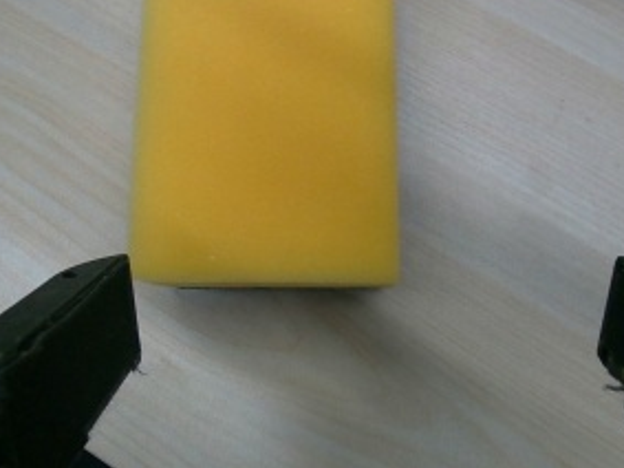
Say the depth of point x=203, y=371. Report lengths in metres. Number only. 0.150
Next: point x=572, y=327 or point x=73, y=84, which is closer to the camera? point x=572, y=327
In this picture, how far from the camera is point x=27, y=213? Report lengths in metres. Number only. 0.162
